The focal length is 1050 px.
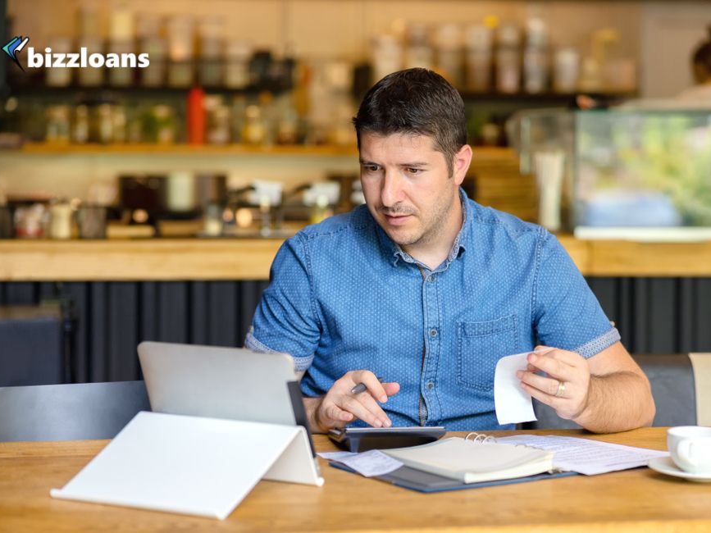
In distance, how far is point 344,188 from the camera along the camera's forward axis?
5780 mm

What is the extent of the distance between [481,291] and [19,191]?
5.12 m

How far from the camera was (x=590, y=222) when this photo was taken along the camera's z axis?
148 inches

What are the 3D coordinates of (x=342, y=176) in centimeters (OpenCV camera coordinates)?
(-8, -53, 617)

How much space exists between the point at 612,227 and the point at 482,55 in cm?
298

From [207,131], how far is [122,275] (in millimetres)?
2819

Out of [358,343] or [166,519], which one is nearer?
[166,519]

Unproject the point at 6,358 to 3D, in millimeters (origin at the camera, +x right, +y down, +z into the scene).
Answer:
(-971, 257, 2940)

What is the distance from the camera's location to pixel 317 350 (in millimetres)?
2041

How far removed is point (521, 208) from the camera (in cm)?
420

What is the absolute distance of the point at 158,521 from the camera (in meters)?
1.25

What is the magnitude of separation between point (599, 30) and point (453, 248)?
5269 mm

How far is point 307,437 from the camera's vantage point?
4.46 ft

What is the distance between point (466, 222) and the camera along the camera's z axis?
6.59ft

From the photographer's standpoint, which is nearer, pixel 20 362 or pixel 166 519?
pixel 166 519

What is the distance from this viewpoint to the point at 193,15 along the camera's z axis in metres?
6.45

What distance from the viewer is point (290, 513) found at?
4.18 feet

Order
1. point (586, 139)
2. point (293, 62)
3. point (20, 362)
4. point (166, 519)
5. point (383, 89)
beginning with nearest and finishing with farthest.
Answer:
1. point (166, 519)
2. point (383, 89)
3. point (20, 362)
4. point (586, 139)
5. point (293, 62)

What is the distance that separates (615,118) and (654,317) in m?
0.74

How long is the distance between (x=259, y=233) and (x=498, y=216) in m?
2.06

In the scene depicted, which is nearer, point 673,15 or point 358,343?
point 358,343

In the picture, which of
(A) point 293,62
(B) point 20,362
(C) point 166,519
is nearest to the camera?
(C) point 166,519

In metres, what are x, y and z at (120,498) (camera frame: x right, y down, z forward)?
(-0.30, 0.29, 1.32)
